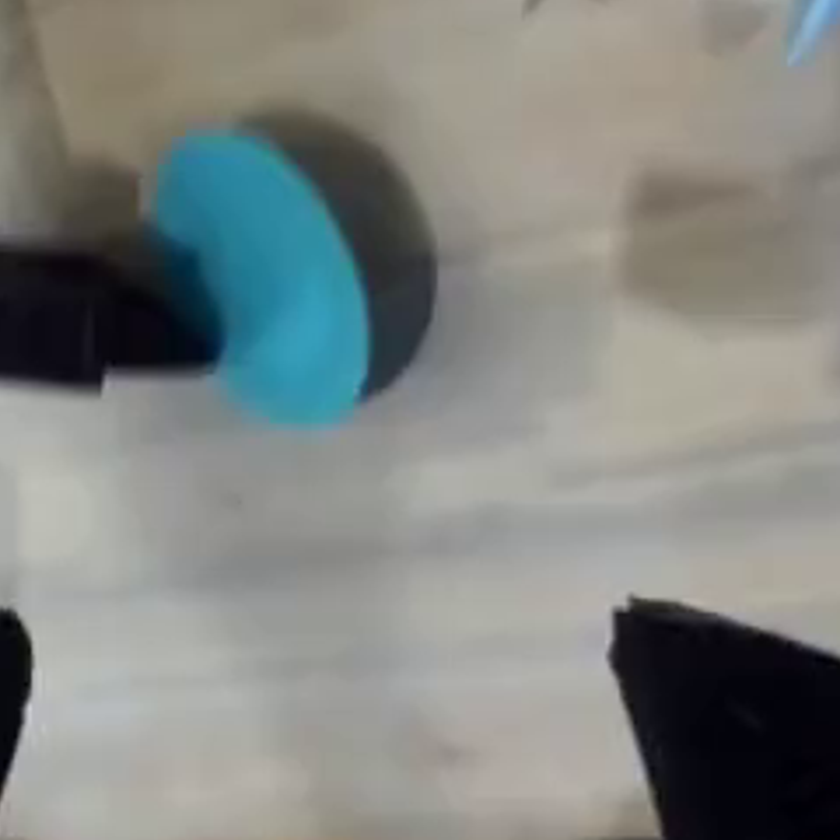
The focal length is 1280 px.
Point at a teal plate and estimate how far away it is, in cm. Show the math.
Location: (264, 278)
Endpoints: (195, 134), (338, 419)
Span in pixels = √((338 − 195)² + (419 − 134)²) = 319 px
Physical span ≈ 11.4 cm
Depth = focal length × physical span / span in pixels = 1280 × 11.4 / 319 = 45.7 cm
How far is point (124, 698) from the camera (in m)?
0.60
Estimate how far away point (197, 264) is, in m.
0.49
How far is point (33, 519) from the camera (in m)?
0.58
